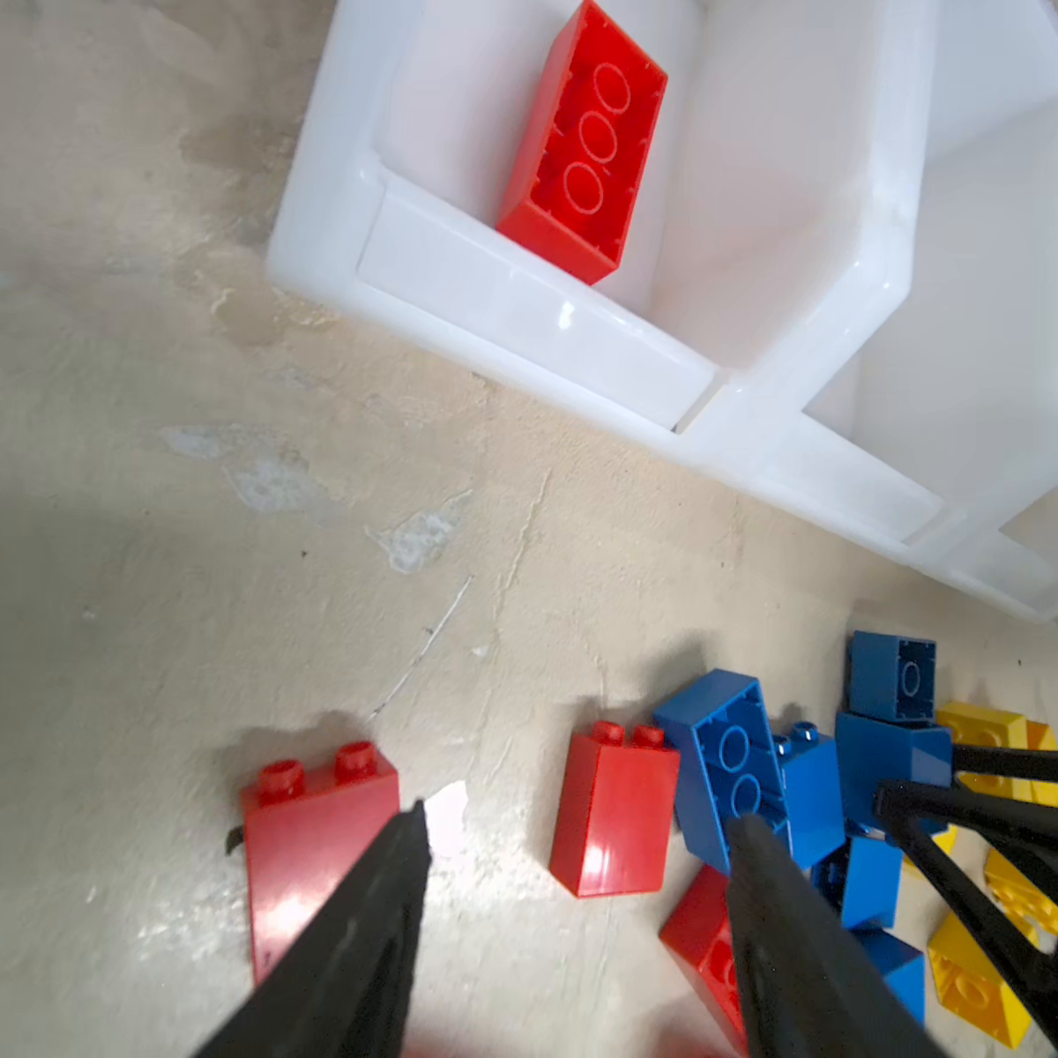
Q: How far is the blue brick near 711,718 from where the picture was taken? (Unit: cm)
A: It's about 18.4 centimeters away.
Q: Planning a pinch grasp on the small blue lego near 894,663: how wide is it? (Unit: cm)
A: Best guess: 3.9 centimeters.
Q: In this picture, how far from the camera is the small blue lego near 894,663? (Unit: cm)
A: The depth is 24.0 centimeters.
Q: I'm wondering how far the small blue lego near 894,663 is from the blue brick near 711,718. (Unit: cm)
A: I get 10.3 centimeters.
